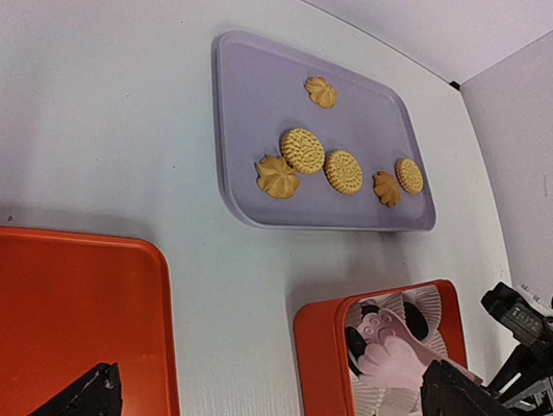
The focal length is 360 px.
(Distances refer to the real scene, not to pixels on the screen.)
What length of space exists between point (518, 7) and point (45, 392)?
0.86 meters

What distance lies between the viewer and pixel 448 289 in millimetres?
354

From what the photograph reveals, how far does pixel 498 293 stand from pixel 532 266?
493 millimetres

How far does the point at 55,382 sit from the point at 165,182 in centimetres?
16.8

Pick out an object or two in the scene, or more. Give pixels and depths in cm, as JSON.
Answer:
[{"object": "purple tray", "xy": [251, 77], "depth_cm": 35.2}]

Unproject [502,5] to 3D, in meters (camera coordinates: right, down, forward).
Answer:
(0.426, -0.378, 0.498)

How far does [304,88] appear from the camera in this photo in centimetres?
39.4

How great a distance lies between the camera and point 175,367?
0.720ft

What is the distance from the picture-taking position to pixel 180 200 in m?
0.27

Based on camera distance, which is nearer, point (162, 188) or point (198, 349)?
point (198, 349)

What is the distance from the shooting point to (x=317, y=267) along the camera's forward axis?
32.6 centimetres

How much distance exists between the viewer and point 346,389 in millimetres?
236

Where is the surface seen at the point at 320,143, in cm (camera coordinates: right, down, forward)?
(4.7, -7.0, 37.7)

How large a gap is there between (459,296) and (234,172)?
368 mm

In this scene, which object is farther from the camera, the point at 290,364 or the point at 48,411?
the point at 290,364

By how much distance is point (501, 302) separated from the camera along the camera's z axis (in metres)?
0.22

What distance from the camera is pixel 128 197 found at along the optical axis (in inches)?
9.76
